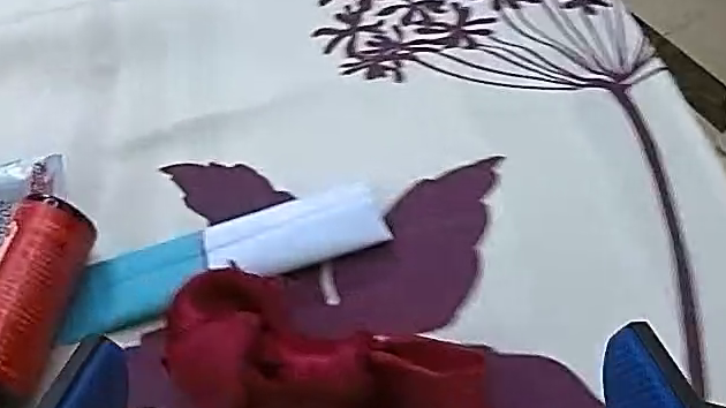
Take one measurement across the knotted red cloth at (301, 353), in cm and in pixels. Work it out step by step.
True span ~ 6.4 cm
Edge pixels: (165, 351), (484, 358)
Span in pixels = sqrt((484 - 165)**2 + (358 - 351)**2) = 319 px
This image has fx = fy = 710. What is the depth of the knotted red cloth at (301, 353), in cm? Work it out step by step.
Distance from the camera = focal length * true span / span in pixels = 710 * 6.4 / 319 = 14.2 cm
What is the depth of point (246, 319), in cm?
14.0
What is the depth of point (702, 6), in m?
1.280
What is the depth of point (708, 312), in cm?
15.2
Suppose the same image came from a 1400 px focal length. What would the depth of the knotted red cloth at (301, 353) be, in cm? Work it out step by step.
Distance from the camera = focal length * true span / span in pixels = 1400 * 6.4 / 319 = 28.1 cm
